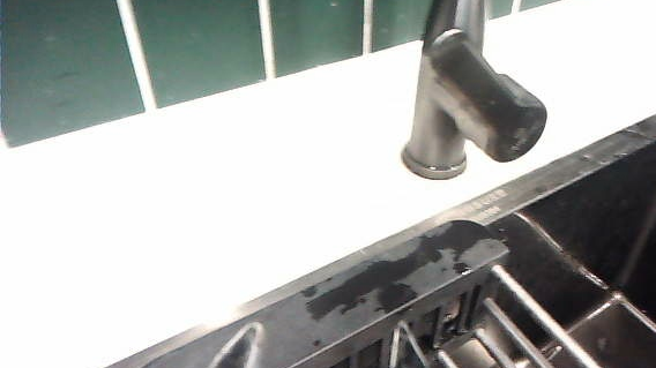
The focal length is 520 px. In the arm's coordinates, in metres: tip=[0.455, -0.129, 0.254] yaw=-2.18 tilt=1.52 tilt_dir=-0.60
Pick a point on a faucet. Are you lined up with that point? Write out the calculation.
Faucet: at (466, 100)
Where the gripper would land if lowered vertically: below the picture
Gap right in the picture ≈ 0.049 m
Gap up in the picture ≈ 0.168 m
Picture right, in the arm's axes = (cos(yaw), sin(yaw)) = (cos(-2.18), sin(-2.18)) = (-0.572, -0.820)
Picture up, in the arm's axes = (-sin(yaw), cos(yaw)) = (0.820, -0.572)
Move = gap right × picture right + gap up × picture up = 0.049 × (-0.572, -0.820) + 0.168 × (0.820, -0.572) = (0.110, -0.136) m
New position = tip + move = (0.455, -0.129) + (0.110, -0.136) = (0.565, -0.265) m
Length of the move = √(0.110² + (-0.136)²) = 0.175 m
Lined up (within 0.02 m)? 0.175 ≥ 0.02, so no
